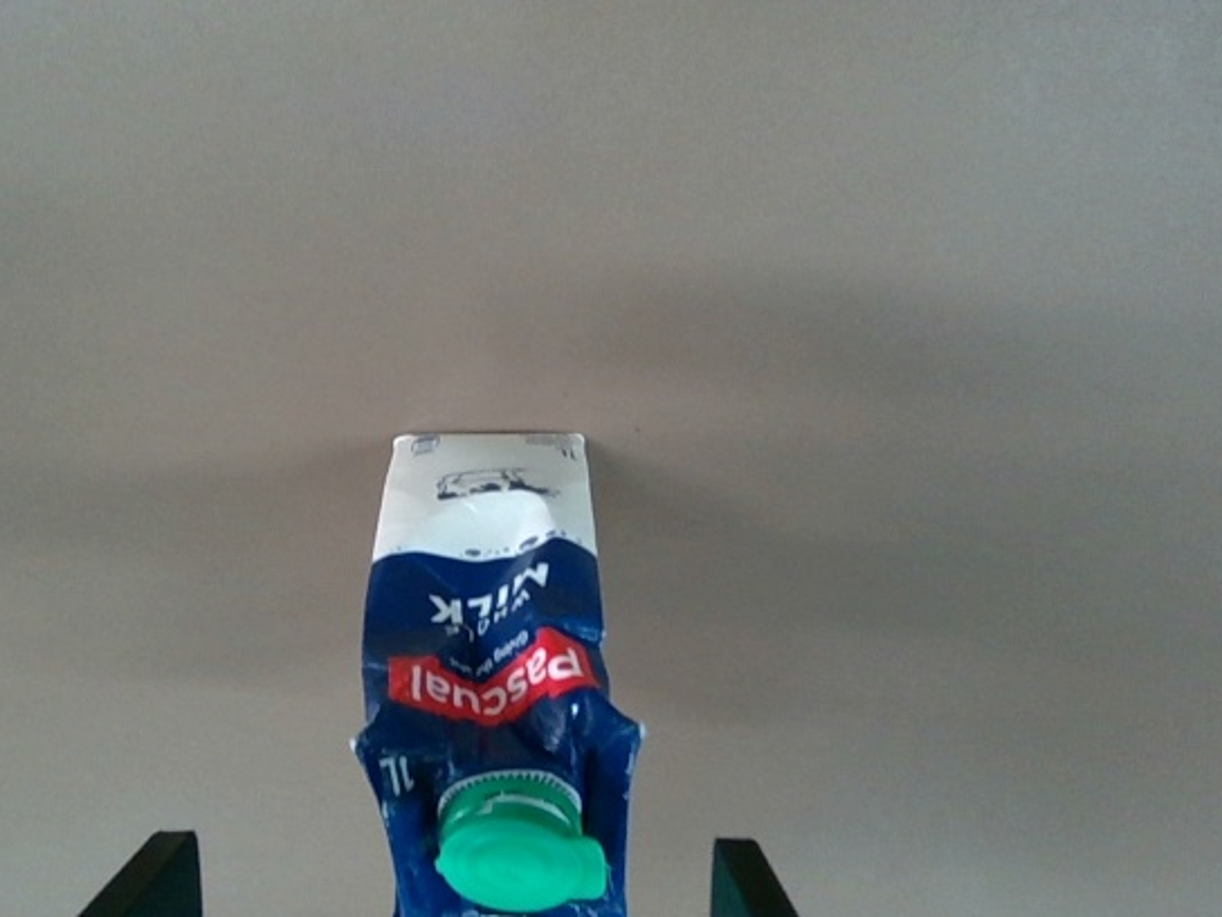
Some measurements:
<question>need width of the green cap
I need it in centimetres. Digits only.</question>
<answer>3.1</answer>
